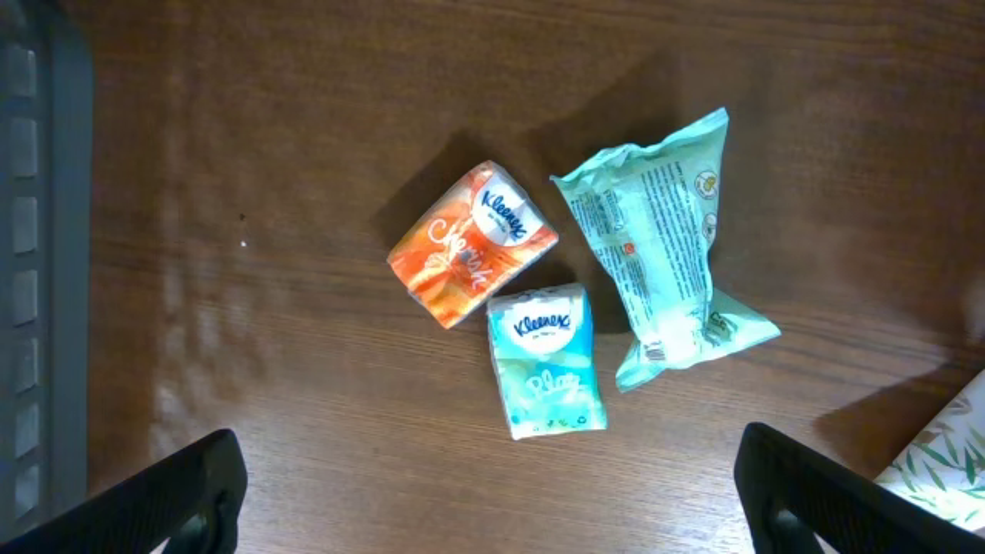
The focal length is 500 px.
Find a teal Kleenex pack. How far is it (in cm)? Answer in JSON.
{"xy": [539, 317], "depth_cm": 25.1}
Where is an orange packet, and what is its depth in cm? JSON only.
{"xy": [480, 236], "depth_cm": 25.0}
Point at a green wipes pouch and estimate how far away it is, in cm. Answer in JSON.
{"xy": [641, 193], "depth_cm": 22.1}
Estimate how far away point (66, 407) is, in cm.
30.0
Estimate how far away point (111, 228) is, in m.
0.291
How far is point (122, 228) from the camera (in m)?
0.290
